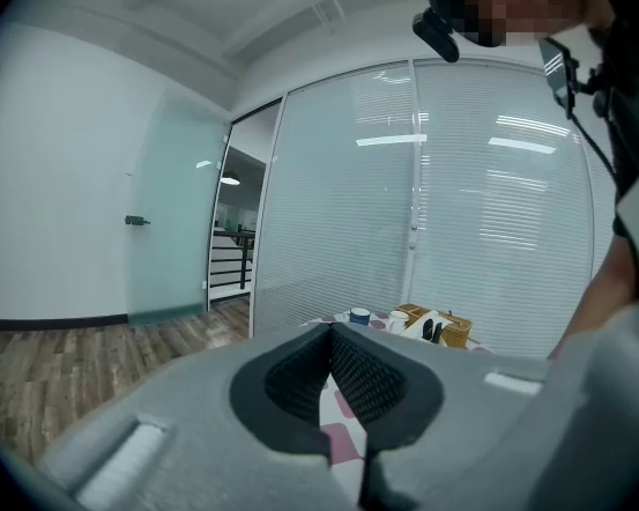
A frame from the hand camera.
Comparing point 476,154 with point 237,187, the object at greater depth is point 237,187.
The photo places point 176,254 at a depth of 162 centimetres.
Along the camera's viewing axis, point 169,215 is 148 centimetres out.
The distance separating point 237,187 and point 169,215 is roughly 127 centimetres.
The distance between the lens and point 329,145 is 104 centimetres.
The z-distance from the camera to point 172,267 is 161 centimetres.
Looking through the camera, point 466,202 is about 67 centimetres away.
